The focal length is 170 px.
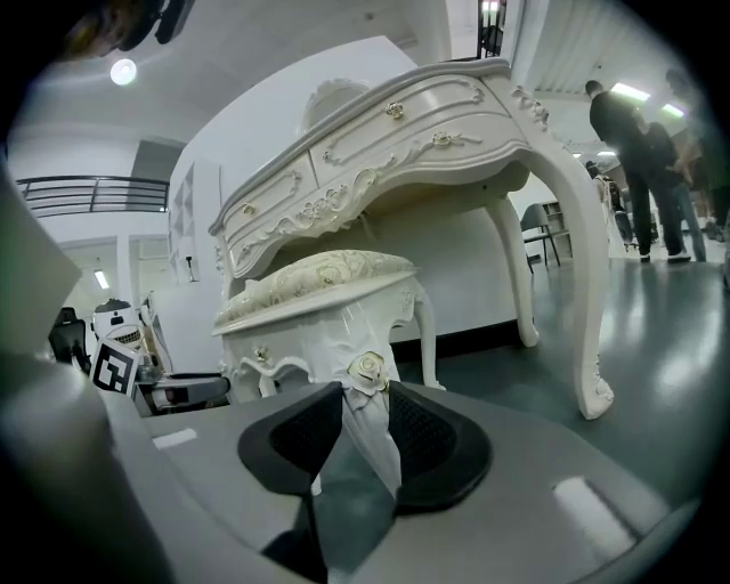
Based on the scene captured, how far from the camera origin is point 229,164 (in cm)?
104.3

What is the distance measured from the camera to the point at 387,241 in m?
0.678

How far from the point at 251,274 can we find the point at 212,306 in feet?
3.154

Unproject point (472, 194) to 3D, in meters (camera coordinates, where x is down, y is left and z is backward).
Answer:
(-0.331, -0.347, -0.456)

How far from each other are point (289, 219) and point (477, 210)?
62.4 centimetres

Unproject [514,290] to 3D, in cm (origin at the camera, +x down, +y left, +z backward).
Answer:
(-2.2, -50.7, -47.6)

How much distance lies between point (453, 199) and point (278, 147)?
1.106 m

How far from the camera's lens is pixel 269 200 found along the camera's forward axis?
36.3cm

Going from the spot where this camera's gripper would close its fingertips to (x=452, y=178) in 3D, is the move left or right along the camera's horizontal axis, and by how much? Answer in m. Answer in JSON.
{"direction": "right", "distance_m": 0.145}

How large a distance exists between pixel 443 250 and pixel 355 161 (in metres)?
0.464

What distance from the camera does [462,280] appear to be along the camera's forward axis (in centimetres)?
60.0

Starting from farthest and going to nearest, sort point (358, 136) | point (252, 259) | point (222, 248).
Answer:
point (222, 248) > point (252, 259) > point (358, 136)

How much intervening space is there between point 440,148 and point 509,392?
1.905 ft

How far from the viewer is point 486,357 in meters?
0.546

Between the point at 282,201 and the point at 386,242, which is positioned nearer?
the point at 282,201

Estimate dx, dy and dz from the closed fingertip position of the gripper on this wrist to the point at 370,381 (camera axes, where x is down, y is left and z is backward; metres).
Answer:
(0.004, -0.010, -0.003)

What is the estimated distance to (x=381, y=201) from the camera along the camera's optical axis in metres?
0.502

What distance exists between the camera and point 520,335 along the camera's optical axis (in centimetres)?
49.9

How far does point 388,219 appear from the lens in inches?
25.30

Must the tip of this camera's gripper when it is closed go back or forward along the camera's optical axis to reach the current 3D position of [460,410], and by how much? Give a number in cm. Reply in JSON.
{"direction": "back", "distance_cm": 4.2}

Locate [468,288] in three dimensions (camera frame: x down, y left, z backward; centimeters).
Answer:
(-3.3, -39.1, -59.8)

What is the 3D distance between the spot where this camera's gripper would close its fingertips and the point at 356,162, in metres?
0.349

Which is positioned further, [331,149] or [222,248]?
[222,248]

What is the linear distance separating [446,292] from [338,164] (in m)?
0.558

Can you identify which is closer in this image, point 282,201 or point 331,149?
point 331,149

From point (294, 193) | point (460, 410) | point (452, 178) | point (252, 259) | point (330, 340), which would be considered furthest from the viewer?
point (252, 259)

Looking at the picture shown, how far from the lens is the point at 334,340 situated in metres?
0.116
